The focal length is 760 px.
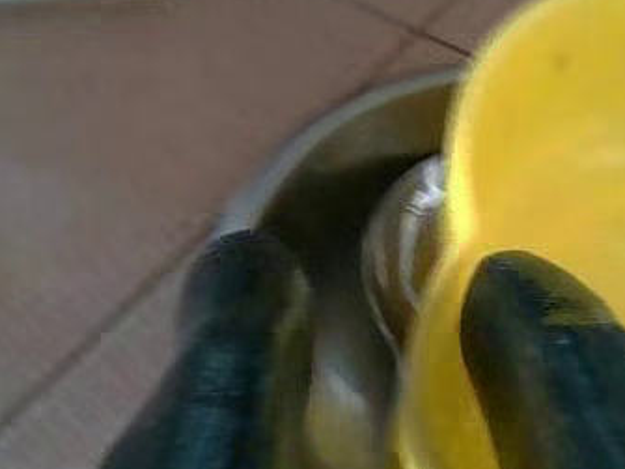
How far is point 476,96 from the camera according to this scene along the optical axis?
124 millimetres

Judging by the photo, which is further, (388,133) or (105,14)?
(105,14)

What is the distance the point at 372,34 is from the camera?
240mm

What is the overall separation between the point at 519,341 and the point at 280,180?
8.5cm

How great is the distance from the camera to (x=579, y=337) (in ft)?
0.24

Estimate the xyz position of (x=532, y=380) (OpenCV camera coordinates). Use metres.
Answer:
(0.022, 0.014, 0.073)

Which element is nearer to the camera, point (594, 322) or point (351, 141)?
point (594, 322)

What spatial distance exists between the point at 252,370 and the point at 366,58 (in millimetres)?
176

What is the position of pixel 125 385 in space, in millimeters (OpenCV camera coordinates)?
(-37, 30, 150)

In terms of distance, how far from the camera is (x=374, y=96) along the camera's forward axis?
16.7 cm

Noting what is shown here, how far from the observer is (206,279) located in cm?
9.5

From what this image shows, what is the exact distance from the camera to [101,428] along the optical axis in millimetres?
144

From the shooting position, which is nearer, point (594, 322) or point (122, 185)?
point (594, 322)

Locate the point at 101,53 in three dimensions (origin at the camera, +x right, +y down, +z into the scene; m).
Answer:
(-0.061, -0.052, 0.218)

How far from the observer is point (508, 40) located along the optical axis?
13.3 cm

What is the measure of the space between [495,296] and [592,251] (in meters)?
0.08

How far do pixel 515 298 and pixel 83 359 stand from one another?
0.325ft

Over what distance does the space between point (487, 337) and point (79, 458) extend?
0.288 feet

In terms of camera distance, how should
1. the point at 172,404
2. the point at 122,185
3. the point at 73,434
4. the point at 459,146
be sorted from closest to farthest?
the point at 172,404 → the point at 459,146 → the point at 73,434 → the point at 122,185

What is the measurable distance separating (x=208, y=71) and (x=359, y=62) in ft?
0.15

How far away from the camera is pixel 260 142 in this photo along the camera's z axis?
201mm

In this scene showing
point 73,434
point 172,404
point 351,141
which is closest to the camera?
point 172,404

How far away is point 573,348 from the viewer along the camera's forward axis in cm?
7.2
